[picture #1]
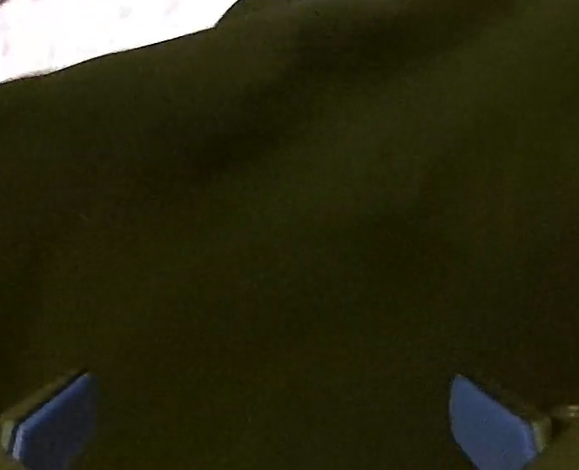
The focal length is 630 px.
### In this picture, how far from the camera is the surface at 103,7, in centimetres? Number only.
54.1

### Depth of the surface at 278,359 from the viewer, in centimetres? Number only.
27.6

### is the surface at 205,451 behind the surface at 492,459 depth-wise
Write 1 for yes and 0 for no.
1

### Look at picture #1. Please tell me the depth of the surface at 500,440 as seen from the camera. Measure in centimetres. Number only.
10.7

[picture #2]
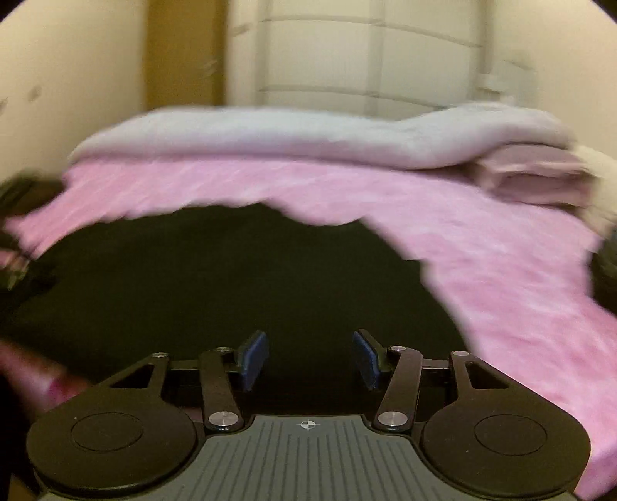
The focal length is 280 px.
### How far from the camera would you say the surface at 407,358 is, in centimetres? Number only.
8.9

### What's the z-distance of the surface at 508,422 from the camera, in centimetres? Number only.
4.8

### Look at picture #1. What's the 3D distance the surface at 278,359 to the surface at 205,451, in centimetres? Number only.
5.2

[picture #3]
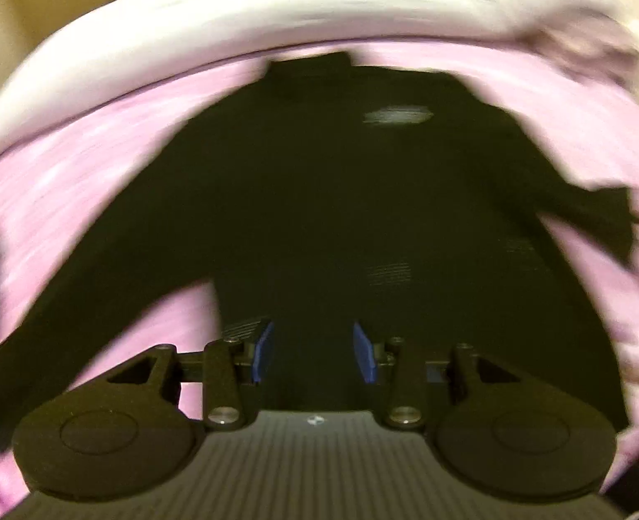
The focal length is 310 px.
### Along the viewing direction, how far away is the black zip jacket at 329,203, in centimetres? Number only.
31.0

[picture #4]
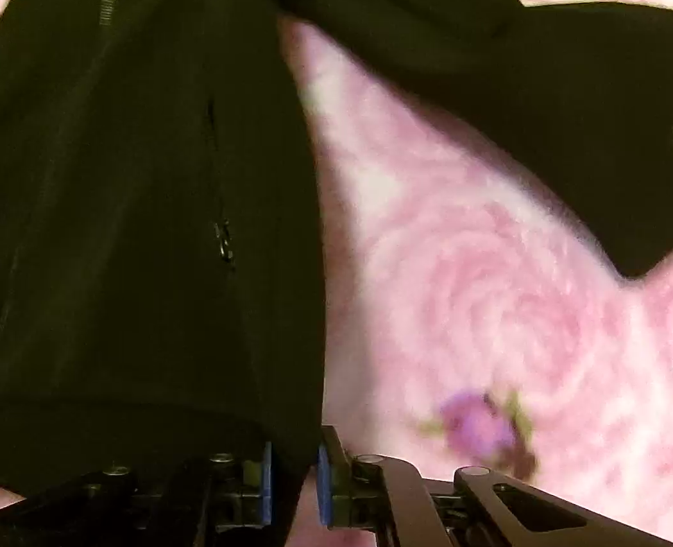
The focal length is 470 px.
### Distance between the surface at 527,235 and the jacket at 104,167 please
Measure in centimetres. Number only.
20.8

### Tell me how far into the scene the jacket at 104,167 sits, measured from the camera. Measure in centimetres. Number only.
22.5

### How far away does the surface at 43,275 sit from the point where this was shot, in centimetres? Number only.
21.2

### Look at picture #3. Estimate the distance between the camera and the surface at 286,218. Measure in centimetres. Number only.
30.1

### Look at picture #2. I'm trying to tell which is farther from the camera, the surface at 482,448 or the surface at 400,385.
surface at 400,385

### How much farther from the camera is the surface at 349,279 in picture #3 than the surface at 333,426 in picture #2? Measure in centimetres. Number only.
21.4

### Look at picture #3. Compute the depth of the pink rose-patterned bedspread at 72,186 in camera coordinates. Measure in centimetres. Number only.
37.5

